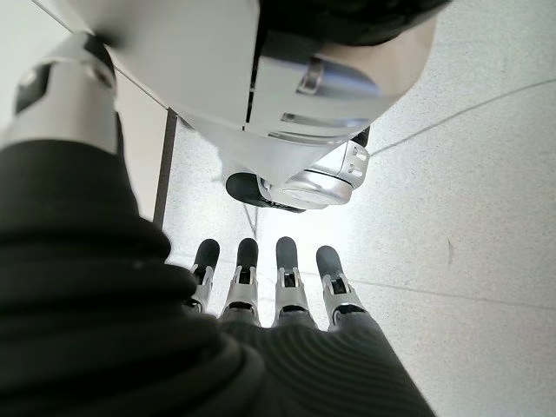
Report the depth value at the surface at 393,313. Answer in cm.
I'd estimate 56.5 centimeters.
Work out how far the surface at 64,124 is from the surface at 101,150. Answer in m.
That's roughly 0.009 meters.
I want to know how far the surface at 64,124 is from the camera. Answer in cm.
I'd estimate 6.3 centimeters.
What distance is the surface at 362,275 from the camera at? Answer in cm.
Roughly 56.8 centimeters from the viewpoint.
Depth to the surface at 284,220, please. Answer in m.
0.575 meters from the camera.
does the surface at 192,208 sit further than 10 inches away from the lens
yes
